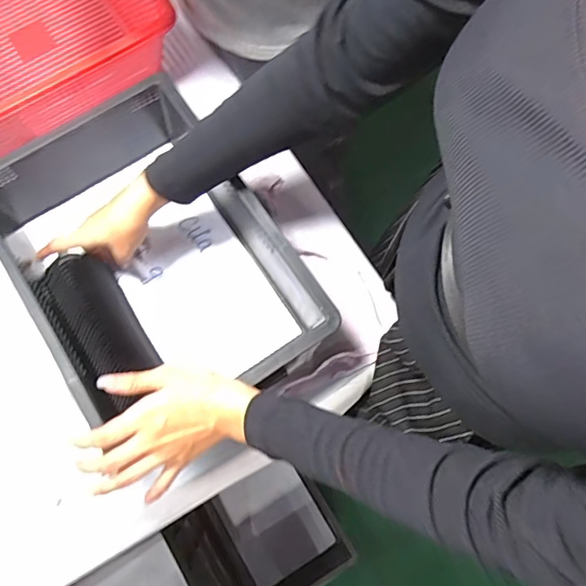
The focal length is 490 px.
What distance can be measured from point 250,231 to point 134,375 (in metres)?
0.24

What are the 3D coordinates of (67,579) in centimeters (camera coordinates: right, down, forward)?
(-23.1, 29.1, 49.1)

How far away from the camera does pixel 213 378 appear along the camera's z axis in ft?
1.38

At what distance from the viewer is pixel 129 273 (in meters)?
0.57

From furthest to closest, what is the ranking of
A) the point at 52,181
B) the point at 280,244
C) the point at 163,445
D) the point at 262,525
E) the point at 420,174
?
the point at 262,525 → the point at 420,174 → the point at 52,181 → the point at 280,244 → the point at 163,445

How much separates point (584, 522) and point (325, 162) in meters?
0.66

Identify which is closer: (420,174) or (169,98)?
(169,98)

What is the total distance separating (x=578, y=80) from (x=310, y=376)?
1.383ft

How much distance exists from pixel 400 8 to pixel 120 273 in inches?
16.17

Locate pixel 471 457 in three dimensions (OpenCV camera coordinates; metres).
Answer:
(0.112, 0.104, 0.332)

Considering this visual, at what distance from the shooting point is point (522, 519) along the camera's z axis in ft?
0.95

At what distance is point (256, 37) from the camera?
554 millimetres

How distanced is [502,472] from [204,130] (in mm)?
348

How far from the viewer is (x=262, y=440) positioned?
385 millimetres

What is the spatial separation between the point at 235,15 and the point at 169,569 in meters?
0.90

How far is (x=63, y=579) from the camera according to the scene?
49.1 centimetres

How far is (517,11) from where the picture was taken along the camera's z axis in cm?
22.8

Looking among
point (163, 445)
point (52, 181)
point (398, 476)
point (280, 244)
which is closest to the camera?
point (398, 476)

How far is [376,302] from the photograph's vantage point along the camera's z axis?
60.0 cm

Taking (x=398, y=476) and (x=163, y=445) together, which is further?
(x=163, y=445)

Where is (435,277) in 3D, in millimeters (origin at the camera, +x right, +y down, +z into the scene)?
(110, -13, 399)

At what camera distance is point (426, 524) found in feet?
1.03

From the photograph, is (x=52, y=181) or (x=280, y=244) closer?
(x=280, y=244)
